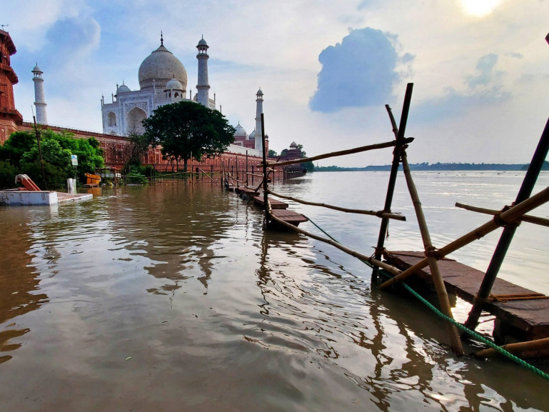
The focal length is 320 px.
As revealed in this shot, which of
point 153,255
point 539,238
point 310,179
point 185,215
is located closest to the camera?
point 153,255

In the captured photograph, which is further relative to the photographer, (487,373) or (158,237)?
(158,237)

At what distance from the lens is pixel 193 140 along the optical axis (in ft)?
119

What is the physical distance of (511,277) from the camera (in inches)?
195

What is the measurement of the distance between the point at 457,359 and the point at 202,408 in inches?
79.5

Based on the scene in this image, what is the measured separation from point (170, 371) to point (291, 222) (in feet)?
18.6

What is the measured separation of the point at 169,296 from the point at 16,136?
23677 millimetres

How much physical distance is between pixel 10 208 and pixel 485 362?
13495 millimetres

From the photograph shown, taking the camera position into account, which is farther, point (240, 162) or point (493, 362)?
point (240, 162)

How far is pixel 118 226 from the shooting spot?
23.9 feet

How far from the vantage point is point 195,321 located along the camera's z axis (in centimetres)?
289

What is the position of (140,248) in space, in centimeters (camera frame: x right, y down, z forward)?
(-234, 74, 532)

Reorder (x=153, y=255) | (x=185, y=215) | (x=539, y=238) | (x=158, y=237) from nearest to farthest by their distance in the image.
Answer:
(x=153, y=255), (x=158, y=237), (x=539, y=238), (x=185, y=215)

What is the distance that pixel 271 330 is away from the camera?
9.34ft

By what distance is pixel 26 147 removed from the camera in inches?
768

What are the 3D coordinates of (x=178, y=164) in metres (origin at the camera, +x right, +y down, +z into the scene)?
(-13.37, -5.73, 42.77)

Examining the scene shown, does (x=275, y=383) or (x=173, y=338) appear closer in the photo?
(x=275, y=383)

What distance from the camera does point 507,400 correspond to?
223 centimetres

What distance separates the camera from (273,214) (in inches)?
314

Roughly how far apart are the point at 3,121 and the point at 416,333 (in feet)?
111

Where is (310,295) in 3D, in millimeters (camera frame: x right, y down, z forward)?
(398, 1051, 3751)

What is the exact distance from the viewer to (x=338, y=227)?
872cm

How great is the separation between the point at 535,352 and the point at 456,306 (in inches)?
46.3
